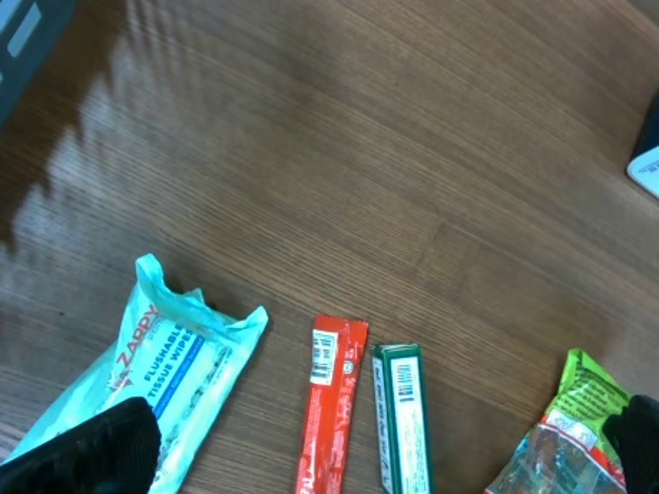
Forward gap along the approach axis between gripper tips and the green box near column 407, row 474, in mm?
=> around 119mm
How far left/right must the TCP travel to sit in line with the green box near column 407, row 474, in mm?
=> 10mm to the right
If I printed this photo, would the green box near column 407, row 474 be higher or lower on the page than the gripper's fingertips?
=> lower
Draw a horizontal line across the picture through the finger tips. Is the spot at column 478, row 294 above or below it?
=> above
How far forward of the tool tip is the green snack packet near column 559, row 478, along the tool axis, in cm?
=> around 16.1cm
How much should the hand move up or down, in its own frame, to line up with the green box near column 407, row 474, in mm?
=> 162mm down
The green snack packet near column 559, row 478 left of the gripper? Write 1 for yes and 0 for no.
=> 0
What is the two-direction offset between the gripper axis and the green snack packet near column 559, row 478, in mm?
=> 123mm to the right, then 220mm down
